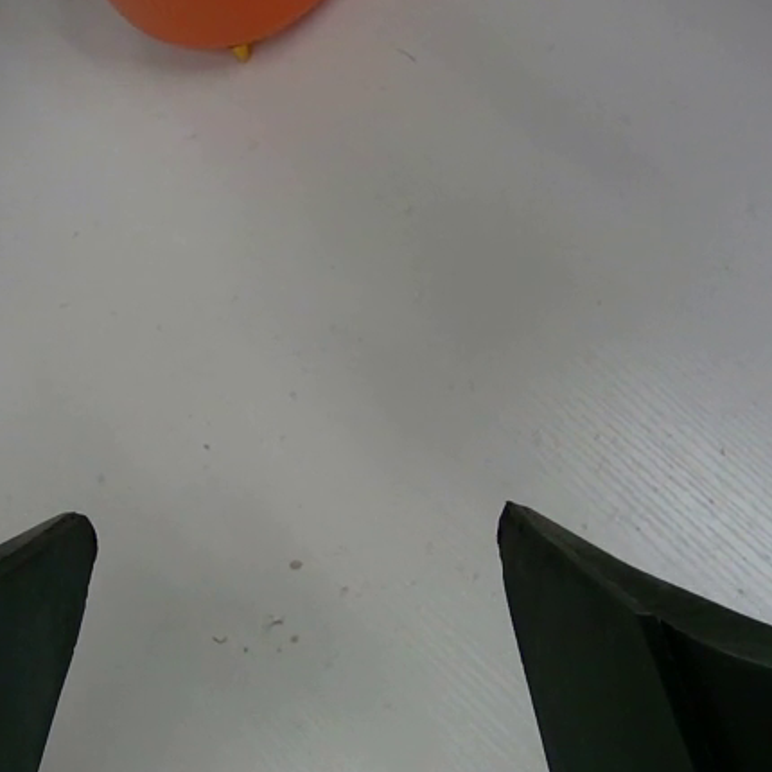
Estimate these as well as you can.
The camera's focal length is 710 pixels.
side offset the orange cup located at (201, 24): Left 4.9 centimeters.
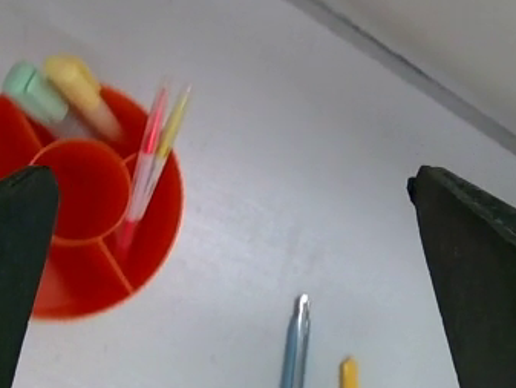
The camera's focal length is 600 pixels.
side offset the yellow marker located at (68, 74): Left 10.3 centimeters.
